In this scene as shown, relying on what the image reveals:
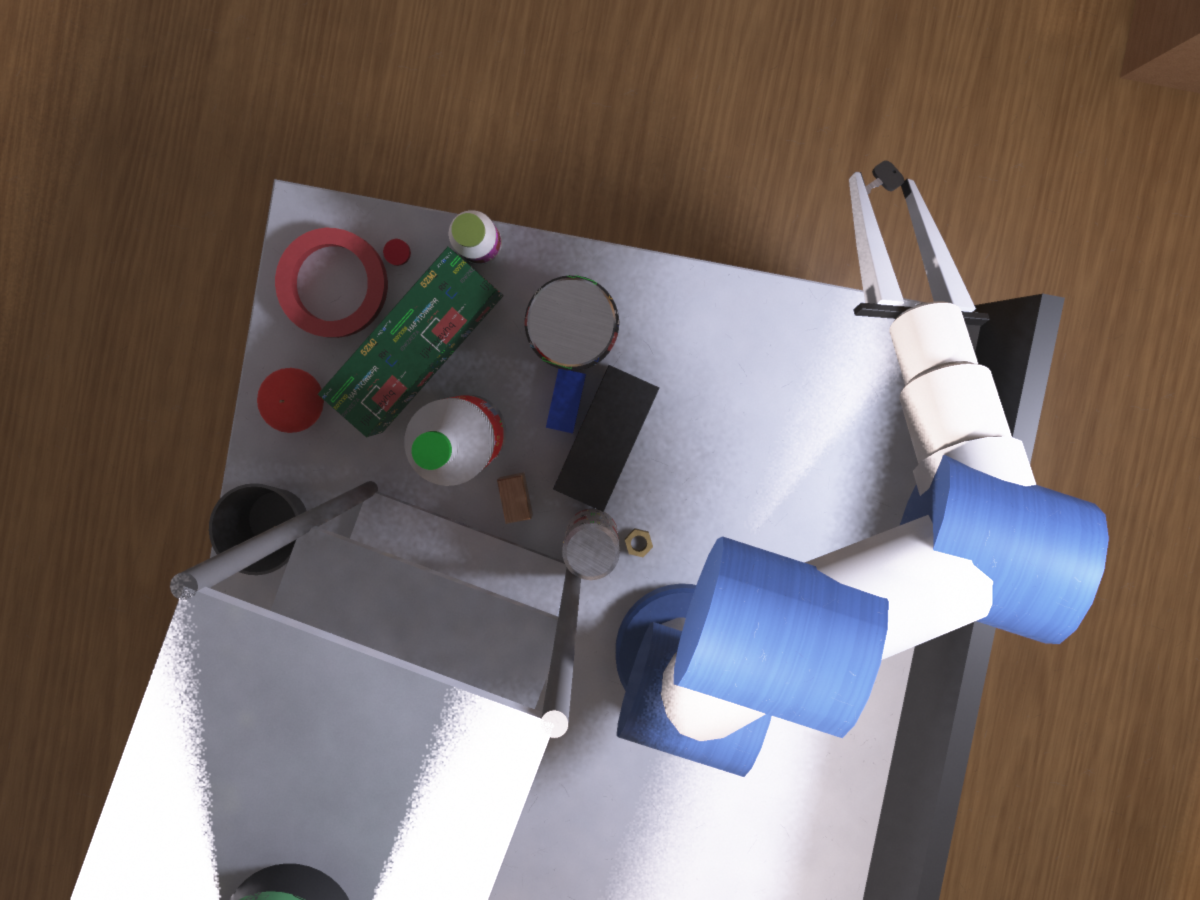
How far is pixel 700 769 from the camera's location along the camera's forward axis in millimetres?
1337

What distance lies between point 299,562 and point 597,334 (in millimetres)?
340

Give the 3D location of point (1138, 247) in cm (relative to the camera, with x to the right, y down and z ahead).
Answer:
(85.5, -32.2, 205.4)

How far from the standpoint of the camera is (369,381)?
1217mm

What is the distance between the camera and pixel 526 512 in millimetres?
1282

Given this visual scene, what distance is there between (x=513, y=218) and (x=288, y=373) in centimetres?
85.7

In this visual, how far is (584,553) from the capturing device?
1.187m

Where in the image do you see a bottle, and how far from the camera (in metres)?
(475, 237), 1.180 metres

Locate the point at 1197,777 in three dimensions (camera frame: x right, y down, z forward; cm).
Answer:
(97.4, 53.4, 210.8)

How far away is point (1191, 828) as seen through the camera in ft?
6.934

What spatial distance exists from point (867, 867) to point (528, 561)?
47.6 cm

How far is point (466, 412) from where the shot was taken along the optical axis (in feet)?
3.655

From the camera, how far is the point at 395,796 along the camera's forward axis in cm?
73.5

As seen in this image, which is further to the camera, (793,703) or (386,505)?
(386,505)

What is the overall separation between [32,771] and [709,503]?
1384 millimetres

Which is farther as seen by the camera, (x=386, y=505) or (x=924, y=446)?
(x=386, y=505)

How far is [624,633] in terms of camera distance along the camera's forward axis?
1.292 metres

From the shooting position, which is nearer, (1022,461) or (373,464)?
(1022,461)
